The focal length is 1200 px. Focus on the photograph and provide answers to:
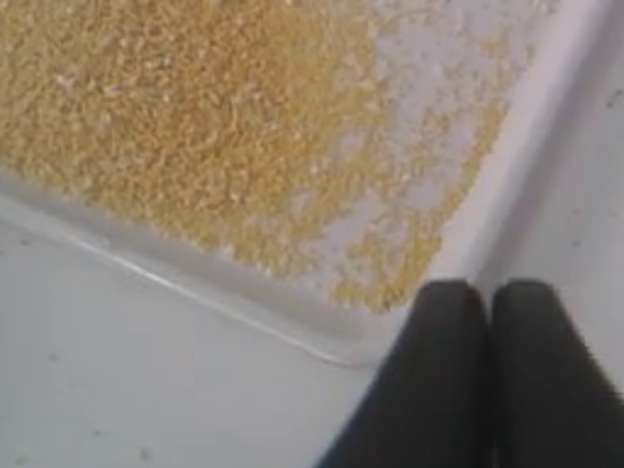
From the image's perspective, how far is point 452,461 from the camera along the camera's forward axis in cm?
8.6

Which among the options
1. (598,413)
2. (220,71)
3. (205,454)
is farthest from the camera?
(220,71)

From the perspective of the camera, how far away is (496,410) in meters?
0.092

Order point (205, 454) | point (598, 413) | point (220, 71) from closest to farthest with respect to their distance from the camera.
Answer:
point (598, 413)
point (205, 454)
point (220, 71)

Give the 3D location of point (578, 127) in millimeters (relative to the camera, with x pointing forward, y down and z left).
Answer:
(364, -32, -82)

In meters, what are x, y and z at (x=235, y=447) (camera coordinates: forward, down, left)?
(0.348, 0.058, 0.020)

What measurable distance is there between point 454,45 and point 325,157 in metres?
0.056

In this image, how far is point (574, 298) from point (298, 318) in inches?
3.14

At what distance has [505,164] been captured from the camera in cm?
36.3

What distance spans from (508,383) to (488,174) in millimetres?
272

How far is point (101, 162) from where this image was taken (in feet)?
1.292

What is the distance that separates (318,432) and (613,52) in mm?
147

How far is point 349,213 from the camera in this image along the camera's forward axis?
0.368m

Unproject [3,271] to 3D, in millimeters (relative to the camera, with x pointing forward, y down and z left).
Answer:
(388, 10, 93)

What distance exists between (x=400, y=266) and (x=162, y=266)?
70 mm

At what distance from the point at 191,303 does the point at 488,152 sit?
0.099 meters

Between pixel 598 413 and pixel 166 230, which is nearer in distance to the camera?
pixel 598 413

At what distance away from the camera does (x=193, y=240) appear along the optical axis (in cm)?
37.7

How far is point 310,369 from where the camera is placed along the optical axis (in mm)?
352

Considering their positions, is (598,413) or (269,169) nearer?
(598,413)

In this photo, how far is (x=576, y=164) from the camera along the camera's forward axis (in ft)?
1.180

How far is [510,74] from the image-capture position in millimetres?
376
